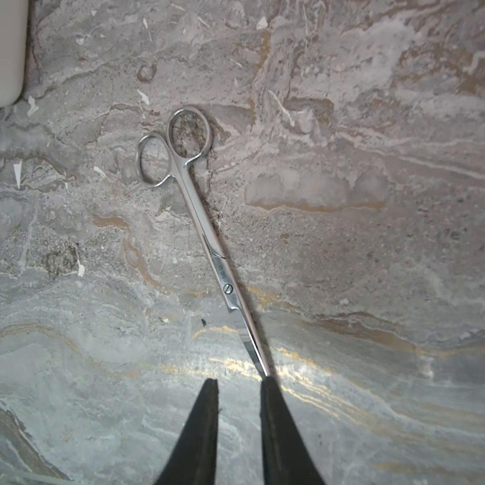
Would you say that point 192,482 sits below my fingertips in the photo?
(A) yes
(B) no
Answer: A
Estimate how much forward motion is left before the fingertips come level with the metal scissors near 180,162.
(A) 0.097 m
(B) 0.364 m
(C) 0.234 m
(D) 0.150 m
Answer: A
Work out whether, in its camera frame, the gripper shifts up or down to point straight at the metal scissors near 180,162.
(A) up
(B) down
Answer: A
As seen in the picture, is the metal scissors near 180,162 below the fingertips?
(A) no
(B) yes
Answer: A
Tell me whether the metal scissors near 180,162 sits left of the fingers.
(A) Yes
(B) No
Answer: A
